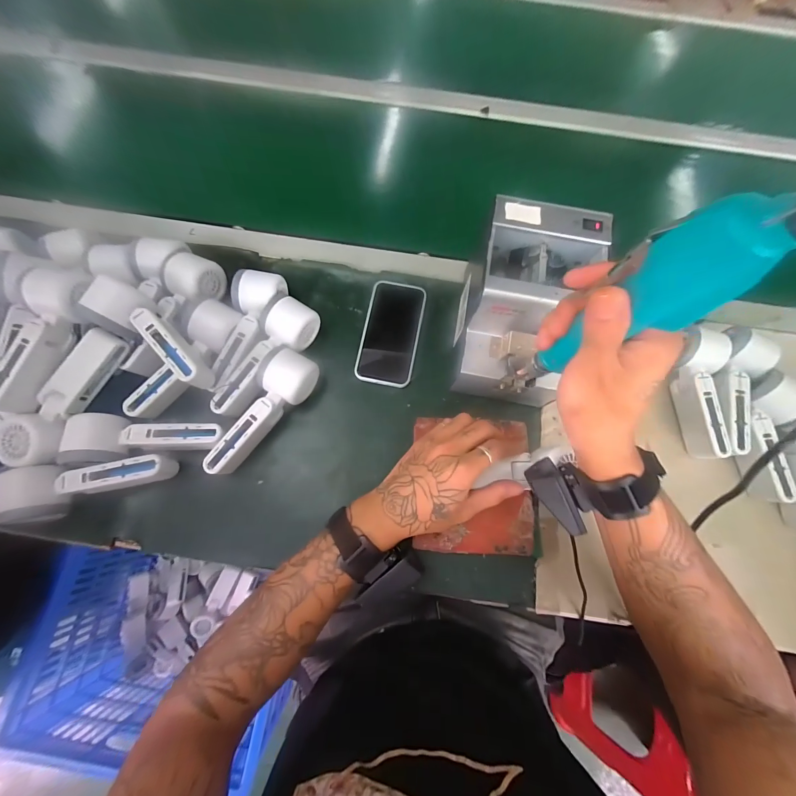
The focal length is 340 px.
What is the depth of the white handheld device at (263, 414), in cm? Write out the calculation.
Edges: (304, 355), (224, 474)
True size ≈ 17.0 cm
Size in pixels = √((304 - 224)² + (474 - 355)²) = 143 px
Depth = focal length · true size / size in pixels = 340 · 17.0 / 143 = 40.4 cm
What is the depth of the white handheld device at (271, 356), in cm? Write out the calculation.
Edges: (301, 303), (224, 416)
True size ≈ 17.1 cm
Size in pixels = √((301 - 224)² + (416 - 303)²) = 137 px
Depth = focal length · true size / size in pixels = 340 · 17.1 / 137 = 42.4 cm
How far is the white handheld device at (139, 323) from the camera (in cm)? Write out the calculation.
Edges: (91, 283), (214, 377)
True size ≈ 17.5 cm
Size in pixels = √((214 - 91)² + (377 - 283)²) = 155 px
Depth = focal length · true size / size in pixels = 340 · 17.5 / 155 = 38.4 cm
